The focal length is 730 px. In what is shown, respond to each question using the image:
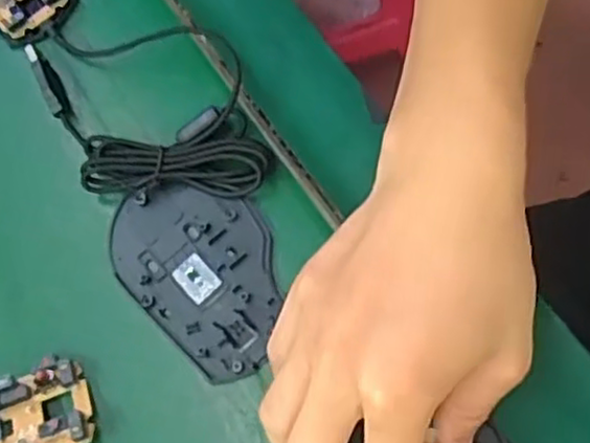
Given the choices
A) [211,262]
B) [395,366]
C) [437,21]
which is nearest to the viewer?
[395,366]

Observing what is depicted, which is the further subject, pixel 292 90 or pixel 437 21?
pixel 292 90

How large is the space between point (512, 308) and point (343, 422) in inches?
2.95

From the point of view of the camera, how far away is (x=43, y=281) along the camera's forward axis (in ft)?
1.288

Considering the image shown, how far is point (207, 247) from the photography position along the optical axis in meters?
0.369

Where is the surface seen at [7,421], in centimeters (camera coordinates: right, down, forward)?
(-13.8, 9.5, 35.7)

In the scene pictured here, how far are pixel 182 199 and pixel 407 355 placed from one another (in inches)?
6.57

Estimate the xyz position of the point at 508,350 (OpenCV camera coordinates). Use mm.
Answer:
(79, 47, 273)

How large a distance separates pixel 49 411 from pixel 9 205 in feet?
0.404

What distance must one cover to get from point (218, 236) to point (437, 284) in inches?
5.53

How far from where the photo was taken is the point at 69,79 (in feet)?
1.368

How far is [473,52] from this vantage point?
27.5 centimetres

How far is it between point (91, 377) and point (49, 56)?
0.189 meters

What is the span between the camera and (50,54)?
1.388 ft

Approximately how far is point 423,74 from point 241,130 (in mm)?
130

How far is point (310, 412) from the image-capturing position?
28.0 centimetres

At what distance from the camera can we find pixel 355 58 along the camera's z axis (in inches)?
43.48

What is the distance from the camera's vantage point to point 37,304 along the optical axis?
0.387 m

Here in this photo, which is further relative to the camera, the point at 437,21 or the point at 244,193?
the point at 244,193

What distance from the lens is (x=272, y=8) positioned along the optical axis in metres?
0.402

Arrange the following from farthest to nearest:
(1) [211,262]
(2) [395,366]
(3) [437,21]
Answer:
(1) [211,262] → (3) [437,21] → (2) [395,366]

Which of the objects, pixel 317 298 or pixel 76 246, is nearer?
pixel 317 298

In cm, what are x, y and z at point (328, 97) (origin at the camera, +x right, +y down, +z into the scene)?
(1.8, -6.6, 38.7)
